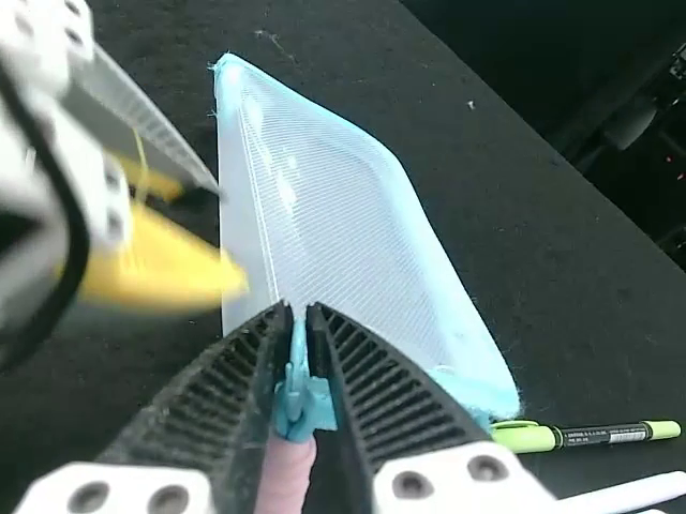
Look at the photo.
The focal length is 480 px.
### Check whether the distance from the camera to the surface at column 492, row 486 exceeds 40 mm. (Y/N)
Y

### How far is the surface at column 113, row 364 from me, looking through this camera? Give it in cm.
19.4 cm

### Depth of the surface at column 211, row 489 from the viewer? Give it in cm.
7.4 cm

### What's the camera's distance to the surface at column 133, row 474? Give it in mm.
75 mm

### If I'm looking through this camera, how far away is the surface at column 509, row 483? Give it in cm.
7.6 cm

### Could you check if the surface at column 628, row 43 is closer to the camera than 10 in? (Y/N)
N

